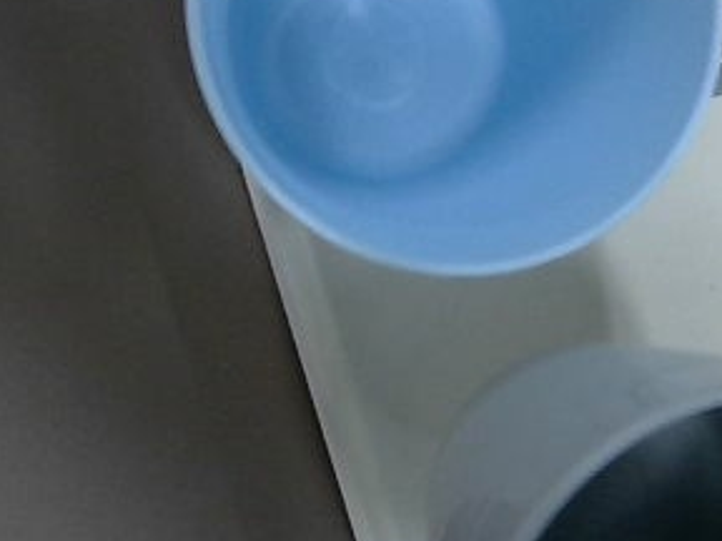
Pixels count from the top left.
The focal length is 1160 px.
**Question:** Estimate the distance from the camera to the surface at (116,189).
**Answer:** 9.2 inches

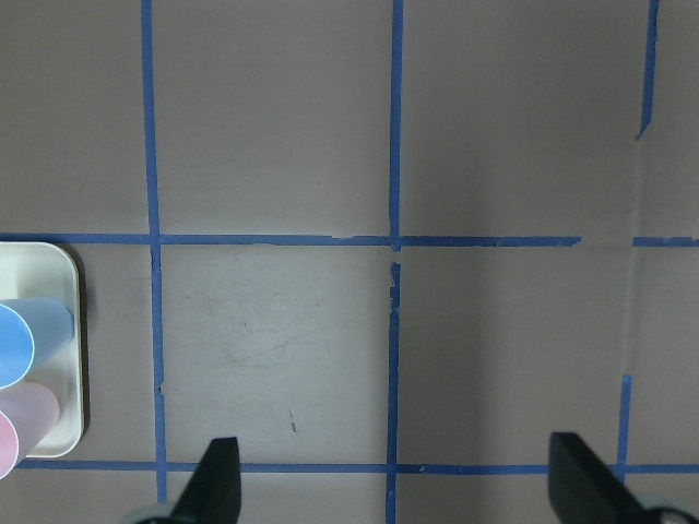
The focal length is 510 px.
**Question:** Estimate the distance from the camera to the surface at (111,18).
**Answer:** 19.0 inches

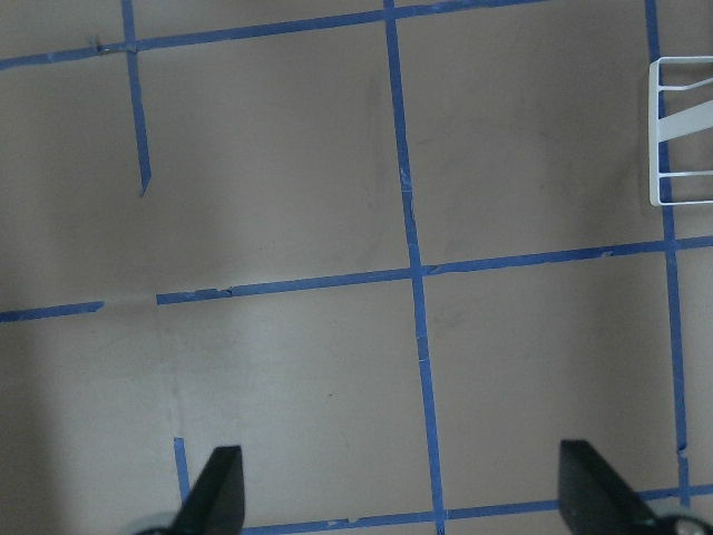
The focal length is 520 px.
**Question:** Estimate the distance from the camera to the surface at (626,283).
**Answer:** 19.0 inches

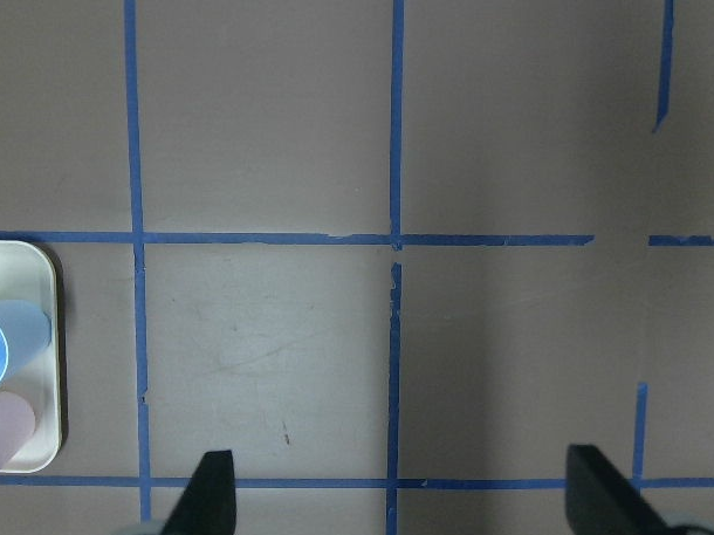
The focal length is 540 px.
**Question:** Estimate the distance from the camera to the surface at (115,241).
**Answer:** 19.8 inches

